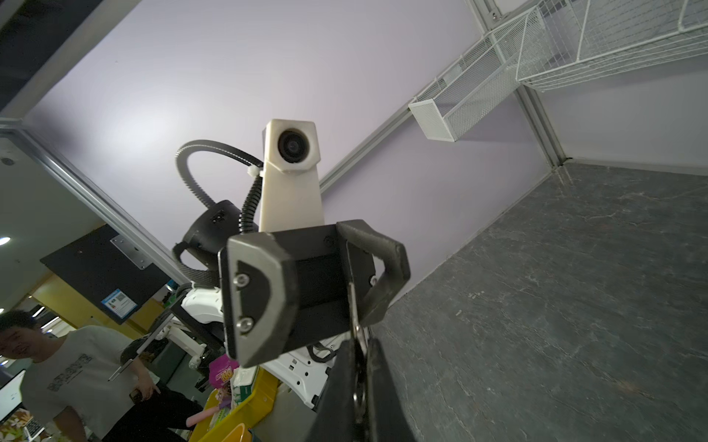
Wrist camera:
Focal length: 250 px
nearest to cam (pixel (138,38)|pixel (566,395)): pixel (566,395)
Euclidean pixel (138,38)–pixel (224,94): 20.4 cm
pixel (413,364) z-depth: 54.5 cm
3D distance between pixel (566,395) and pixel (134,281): 101.3 cm
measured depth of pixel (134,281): 71.7 cm
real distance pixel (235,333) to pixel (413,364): 51.9 cm
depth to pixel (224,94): 61.0 cm
